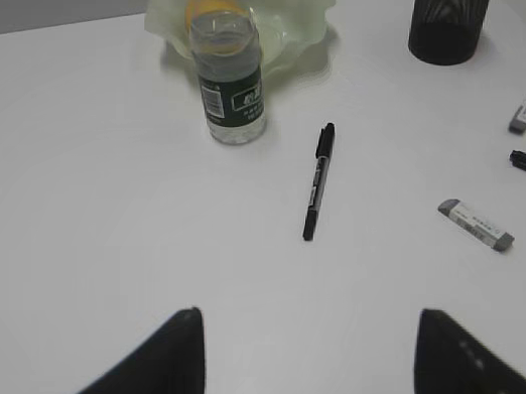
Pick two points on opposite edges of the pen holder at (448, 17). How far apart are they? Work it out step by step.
Actual size ~ 7.4 cm
Edge pixels: (412, 17), (481, 29)
Size in pixels = sqrt((481 - 412)**2 + (29 - 17)**2) = 70 px
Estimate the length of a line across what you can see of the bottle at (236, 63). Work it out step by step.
Actual size ~ 5.7 cm
Edge pixels: (196, 70), (260, 59)
Size in pixels = sqrt((260 - 196)**2 + (70 - 59)**2) = 65 px
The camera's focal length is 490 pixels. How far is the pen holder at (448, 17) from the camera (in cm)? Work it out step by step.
Distance = focal length * actual size / size in pixels = 490 * 7.4 / 70 = 51.8 cm
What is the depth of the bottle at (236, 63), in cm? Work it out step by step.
Distance = focal length * actual size / size in pixels = 490 * 5.7 / 65 = 43.0 cm
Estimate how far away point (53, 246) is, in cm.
42.7
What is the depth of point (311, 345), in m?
0.36
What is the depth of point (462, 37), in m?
0.54
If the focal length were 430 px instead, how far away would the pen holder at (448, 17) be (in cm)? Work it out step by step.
Distance = focal length * actual size / size in pixels = 430 * 7.4 / 70 = 45.5 cm
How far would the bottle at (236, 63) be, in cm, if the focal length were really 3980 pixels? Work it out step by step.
Distance = focal length * actual size / size in pixels = 3980 * 5.7 / 65 = 349.0 cm
